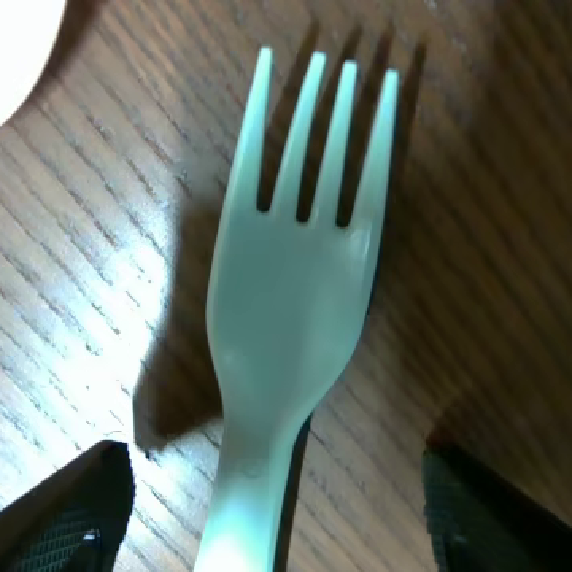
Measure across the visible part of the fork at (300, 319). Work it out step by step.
Physical size ≈ 2.5 cm
Endpoints: (208, 302), (359, 330)
Size in pixels = √((359 − 208)² + (330 − 302)²) = 154 px
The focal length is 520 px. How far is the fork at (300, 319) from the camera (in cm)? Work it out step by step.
Distance = focal length × physical size ÷ size in pixels = 520 × 2.5 ÷ 154 = 8.4 cm
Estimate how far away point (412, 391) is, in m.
0.089
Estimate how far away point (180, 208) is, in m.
0.083
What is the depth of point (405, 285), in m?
0.082
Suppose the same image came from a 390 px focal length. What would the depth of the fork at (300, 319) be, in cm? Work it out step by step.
Distance = focal length × physical size ÷ size in pixels = 390 × 2.5 ÷ 154 = 6.3 cm
